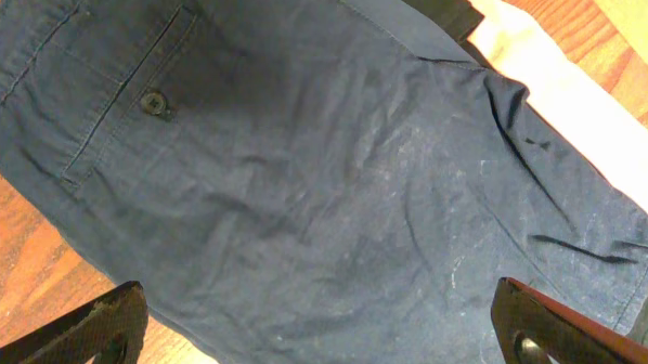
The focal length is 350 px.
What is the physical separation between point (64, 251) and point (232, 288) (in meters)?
0.117

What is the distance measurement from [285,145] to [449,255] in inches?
5.75

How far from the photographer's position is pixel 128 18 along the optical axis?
236 mm

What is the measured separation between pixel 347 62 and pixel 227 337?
0.211 m

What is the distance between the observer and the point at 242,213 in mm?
244

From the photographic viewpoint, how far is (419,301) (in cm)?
26.2

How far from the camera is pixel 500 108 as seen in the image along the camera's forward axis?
0.885 feet

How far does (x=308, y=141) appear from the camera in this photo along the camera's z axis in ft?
0.823

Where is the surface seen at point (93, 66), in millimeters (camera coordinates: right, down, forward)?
(-155, -78, 231)

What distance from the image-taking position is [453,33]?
0.272 metres

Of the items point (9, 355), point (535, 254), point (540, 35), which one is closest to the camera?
point (9, 355)

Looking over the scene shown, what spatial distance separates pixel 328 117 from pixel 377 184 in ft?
0.197

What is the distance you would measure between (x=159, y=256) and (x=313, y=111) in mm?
145

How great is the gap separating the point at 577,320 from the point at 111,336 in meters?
0.101

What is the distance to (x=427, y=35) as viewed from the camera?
0.260 metres

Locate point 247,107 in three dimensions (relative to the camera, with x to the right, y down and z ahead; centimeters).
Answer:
(-5.4, -5.2, 24.6)

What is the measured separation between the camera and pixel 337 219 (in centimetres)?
25.3

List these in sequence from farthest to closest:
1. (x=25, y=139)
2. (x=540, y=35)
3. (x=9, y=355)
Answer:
(x=540, y=35) > (x=25, y=139) > (x=9, y=355)

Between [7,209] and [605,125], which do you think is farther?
[605,125]

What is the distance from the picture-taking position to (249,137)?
0.246 metres

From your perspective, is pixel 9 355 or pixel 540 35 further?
pixel 540 35

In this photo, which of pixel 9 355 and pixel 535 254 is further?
pixel 535 254

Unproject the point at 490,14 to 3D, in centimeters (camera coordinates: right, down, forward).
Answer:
(13.6, -13.7, 28.9)
